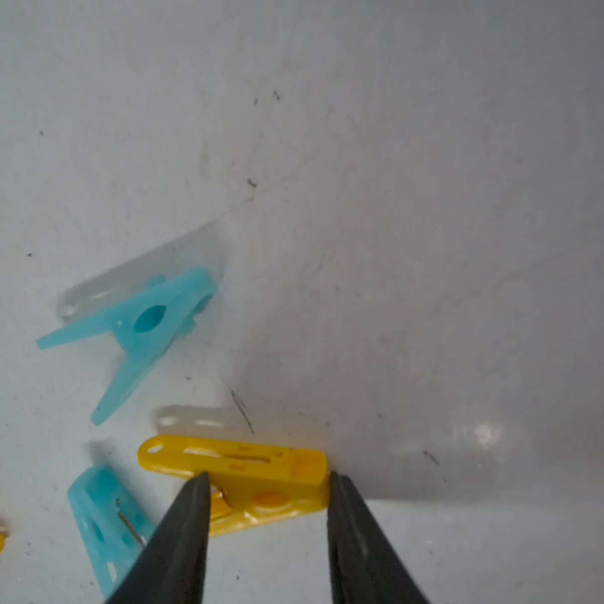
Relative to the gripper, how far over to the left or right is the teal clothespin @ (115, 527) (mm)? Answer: left: 51mm
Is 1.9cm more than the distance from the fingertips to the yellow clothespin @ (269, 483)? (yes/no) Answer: yes
